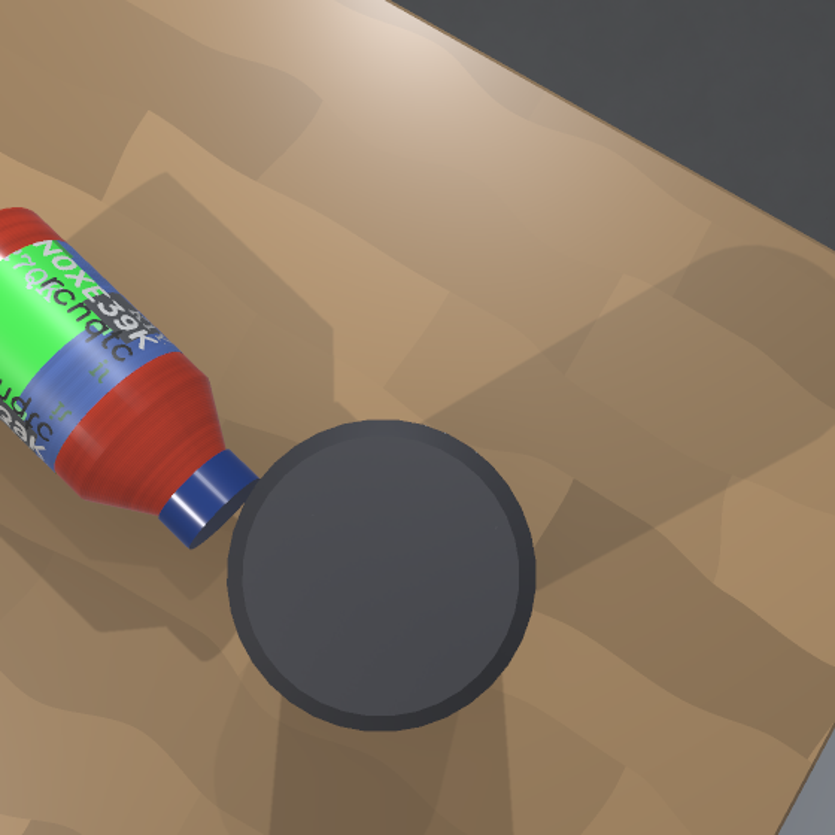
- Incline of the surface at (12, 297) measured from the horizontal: 12 deg
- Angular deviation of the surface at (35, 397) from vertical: 66 deg
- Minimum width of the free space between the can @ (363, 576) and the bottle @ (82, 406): 0.6 inches
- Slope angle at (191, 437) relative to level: 47 deg
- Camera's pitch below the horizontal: 84 deg
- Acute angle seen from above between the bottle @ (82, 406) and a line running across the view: 43 deg
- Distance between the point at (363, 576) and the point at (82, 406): 4.6 inches
